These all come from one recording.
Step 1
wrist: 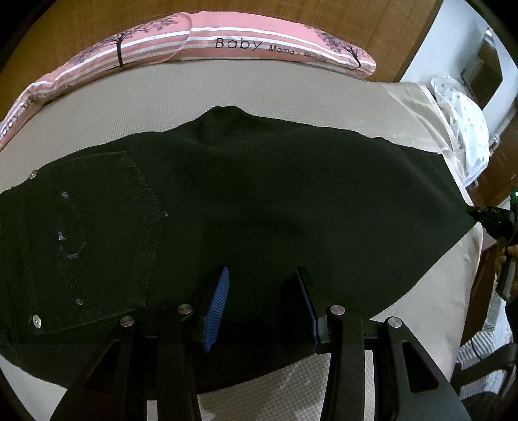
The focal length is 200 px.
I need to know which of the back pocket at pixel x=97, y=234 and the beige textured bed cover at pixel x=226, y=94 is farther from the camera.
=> the beige textured bed cover
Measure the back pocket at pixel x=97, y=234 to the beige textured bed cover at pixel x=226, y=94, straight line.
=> 23.5 cm
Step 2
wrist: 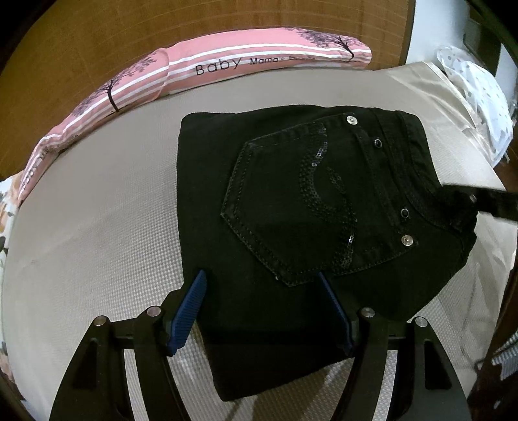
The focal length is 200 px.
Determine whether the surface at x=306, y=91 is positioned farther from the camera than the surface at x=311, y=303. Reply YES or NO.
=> YES
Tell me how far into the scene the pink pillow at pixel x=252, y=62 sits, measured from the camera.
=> 32.4 cm
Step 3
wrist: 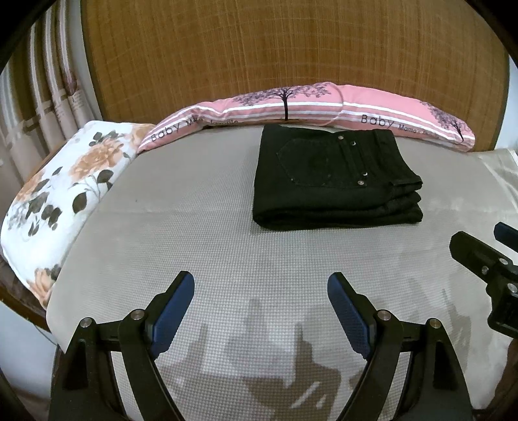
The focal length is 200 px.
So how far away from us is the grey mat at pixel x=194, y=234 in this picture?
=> 26.5 cm
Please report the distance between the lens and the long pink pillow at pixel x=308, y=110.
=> 41.9 cm
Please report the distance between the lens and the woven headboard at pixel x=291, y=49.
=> 43.9 cm
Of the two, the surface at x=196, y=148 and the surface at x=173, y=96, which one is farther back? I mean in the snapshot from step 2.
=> the surface at x=173, y=96
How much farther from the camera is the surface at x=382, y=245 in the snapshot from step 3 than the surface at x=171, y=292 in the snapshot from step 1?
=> 11.2 cm
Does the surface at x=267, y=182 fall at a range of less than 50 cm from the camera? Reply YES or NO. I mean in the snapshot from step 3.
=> YES
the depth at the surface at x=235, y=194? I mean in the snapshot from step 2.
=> 12.4 cm
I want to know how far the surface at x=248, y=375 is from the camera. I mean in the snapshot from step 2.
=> 8.5 cm
